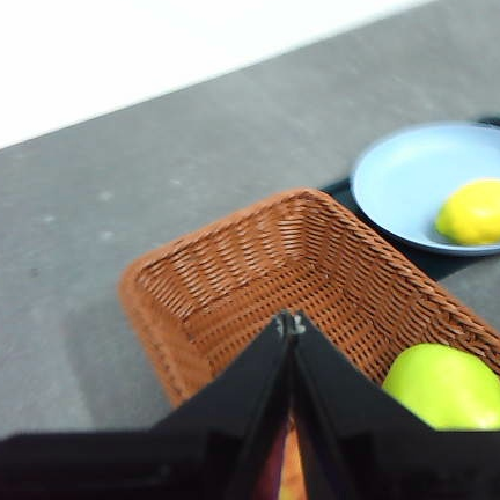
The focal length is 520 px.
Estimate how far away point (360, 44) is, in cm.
84.0
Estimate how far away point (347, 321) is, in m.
0.426
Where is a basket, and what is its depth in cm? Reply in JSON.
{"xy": [200, 294], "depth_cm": 45.3}
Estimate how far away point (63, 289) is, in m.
0.499
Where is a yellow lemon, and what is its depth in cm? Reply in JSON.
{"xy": [485, 211], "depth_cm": 44.2}
